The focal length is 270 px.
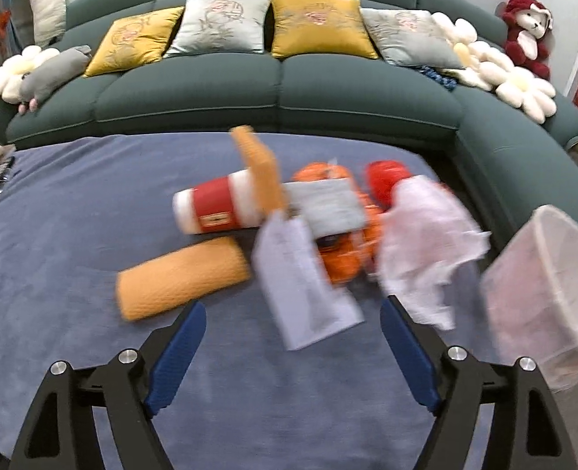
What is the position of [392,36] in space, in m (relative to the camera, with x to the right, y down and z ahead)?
(0.446, -0.845, 0.870)

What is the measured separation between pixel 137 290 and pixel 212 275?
0.081 meters

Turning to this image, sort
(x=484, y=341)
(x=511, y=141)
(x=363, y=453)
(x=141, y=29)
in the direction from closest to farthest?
(x=363, y=453)
(x=484, y=341)
(x=511, y=141)
(x=141, y=29)

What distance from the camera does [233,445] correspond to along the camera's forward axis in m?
0.175

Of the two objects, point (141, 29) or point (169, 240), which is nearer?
point (169, 240)

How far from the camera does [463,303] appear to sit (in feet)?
0.873

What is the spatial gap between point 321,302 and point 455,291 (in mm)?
192

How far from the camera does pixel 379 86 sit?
794 mm

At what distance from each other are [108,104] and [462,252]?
1.113m

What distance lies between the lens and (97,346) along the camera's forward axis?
0.698 ft

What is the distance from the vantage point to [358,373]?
8.72 inches

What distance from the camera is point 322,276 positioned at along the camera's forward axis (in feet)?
0.681

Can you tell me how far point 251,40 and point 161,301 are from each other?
107.1 centimetres

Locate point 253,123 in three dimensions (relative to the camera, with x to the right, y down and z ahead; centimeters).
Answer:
(-12.1, -37.9, 86.9)

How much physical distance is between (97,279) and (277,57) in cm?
103.4

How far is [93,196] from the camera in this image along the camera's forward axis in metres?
0.342

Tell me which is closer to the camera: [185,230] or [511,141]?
[185,230]

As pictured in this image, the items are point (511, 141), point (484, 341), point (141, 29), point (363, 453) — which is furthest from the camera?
point (141, 29)

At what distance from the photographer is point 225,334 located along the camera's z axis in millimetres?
240

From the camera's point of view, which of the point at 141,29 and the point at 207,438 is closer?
the point at 207,438

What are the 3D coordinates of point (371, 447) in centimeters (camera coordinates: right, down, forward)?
(7.1, 18.8, 17.6)

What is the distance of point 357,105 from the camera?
0.803 m

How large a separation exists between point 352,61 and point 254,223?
92.0 cm
